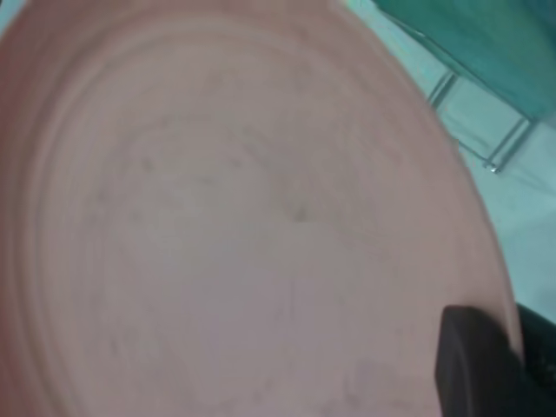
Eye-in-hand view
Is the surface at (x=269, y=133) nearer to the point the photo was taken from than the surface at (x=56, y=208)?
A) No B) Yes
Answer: B) Yes
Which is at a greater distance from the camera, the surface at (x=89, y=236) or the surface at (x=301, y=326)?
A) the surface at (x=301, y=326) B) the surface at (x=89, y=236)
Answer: B) the surface at (x=89, y=236)
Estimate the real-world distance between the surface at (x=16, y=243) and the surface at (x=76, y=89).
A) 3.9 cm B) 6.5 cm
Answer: B) 6.5 cm
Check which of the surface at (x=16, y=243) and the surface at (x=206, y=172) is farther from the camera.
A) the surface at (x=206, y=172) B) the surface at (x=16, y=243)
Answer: B) the surface at (x=16, y=243)
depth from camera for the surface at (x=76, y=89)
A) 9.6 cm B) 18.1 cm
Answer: B) 18.1 cm
